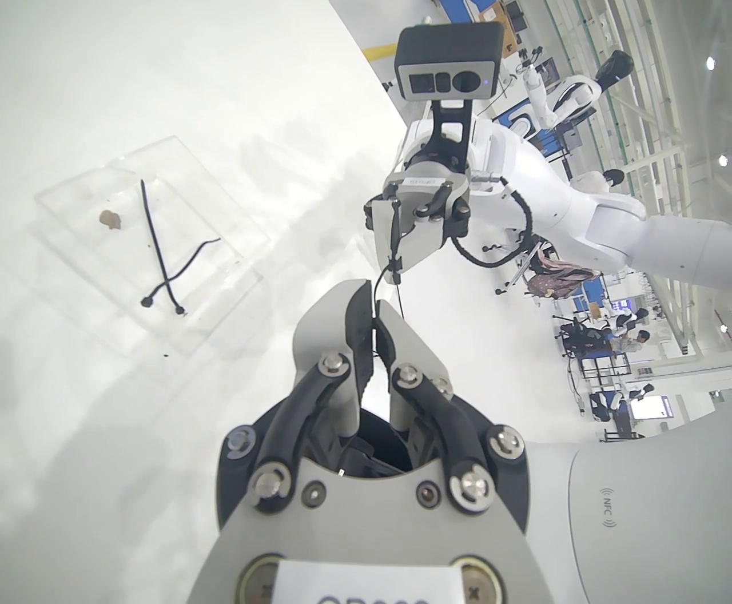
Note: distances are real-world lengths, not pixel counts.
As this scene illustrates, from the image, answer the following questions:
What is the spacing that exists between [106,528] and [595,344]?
5969mm

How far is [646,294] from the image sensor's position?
4211mm

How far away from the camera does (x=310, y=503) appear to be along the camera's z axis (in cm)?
5.7

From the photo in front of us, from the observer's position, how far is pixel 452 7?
13.214 feet

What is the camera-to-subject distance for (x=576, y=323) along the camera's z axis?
4.65 meters

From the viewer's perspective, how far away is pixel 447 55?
0.534 feet

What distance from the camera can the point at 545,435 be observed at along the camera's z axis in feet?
9.62

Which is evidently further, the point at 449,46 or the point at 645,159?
the point at 645,159

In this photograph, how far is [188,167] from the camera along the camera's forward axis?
220 millimetres

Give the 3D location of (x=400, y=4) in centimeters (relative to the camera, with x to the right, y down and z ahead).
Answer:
(32.2, -357.8, 305.0)

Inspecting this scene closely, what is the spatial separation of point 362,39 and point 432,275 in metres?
2.03

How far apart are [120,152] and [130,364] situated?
5.98 inches

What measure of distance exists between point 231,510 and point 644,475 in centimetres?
40.0

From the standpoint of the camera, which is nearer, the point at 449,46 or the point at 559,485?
the point at 449,46

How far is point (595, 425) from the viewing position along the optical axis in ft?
14.31

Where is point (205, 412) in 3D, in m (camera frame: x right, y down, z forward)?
(-0.116, 0.076, 0.184)

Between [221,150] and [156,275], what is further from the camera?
[221,150]
